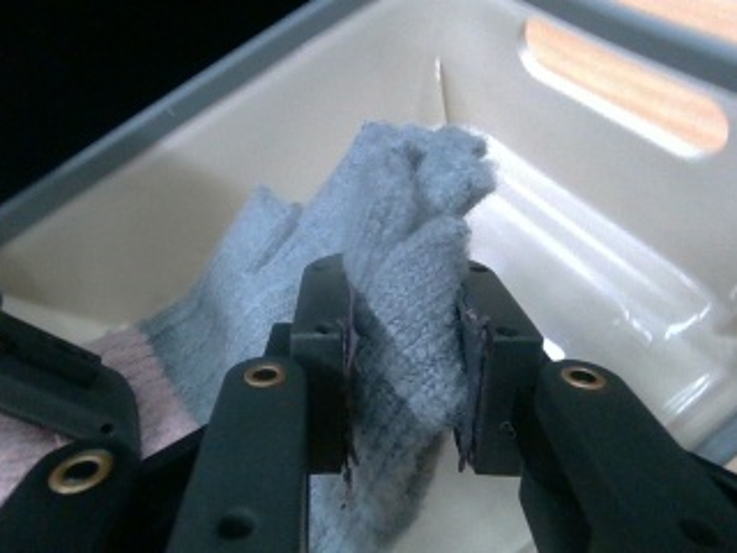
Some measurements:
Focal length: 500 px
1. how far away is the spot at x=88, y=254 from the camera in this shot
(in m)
0.204 meters.
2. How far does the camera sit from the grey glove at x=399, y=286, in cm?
9.0 centimeters.
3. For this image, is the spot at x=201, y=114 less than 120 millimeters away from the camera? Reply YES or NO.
NO.
